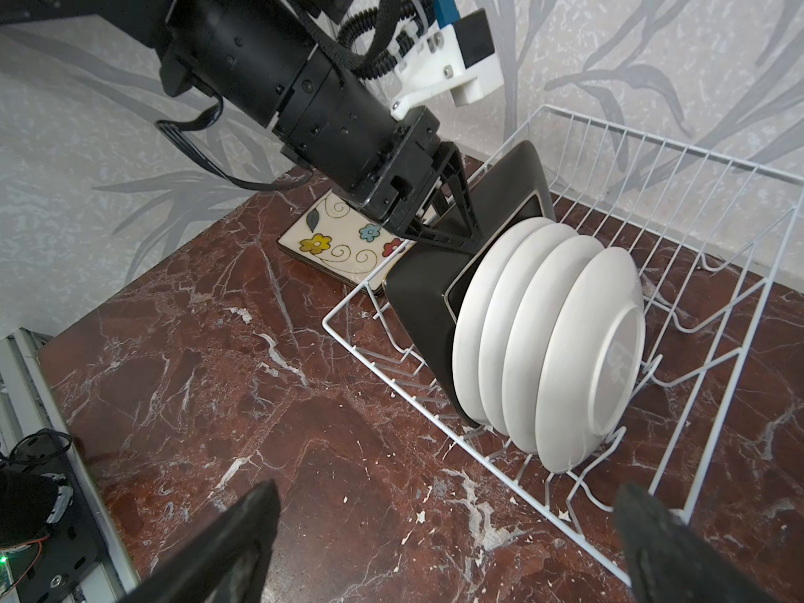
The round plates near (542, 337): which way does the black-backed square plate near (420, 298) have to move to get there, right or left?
Right.
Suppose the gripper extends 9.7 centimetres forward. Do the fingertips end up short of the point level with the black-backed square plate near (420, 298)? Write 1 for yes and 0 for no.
1
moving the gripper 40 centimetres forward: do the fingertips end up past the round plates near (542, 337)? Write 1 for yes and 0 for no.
1
